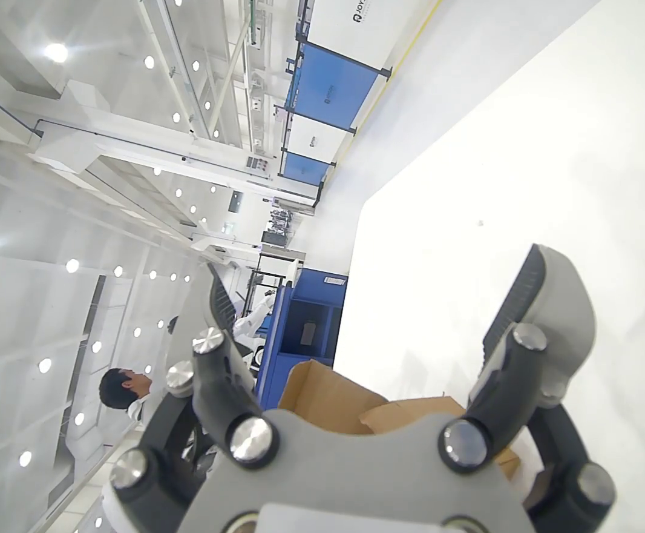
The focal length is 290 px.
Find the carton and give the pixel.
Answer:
[345, 395]

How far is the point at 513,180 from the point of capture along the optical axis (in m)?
0.283

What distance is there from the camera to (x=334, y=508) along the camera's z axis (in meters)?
0.052

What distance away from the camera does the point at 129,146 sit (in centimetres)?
411.1

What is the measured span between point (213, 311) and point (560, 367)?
0.103 m

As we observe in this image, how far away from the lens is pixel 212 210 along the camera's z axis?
618.2cm

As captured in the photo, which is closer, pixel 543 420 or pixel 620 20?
pixel 543 420

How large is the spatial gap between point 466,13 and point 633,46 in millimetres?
2588

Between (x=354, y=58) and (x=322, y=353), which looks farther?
(x=354, y=58)

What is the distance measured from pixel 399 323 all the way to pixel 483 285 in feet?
0.619

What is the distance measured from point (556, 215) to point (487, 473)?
26.4 cm

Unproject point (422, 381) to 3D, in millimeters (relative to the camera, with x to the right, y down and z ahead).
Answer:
(137, 151, 380)

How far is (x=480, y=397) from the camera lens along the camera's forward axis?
0.212 ft

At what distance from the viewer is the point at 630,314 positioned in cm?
16.5

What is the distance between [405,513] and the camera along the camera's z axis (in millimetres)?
49

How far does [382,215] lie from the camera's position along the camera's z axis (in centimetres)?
64.8

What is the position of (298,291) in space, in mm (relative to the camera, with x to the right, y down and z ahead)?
(-83, 103, 1320)

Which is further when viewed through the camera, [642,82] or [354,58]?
[354,58]
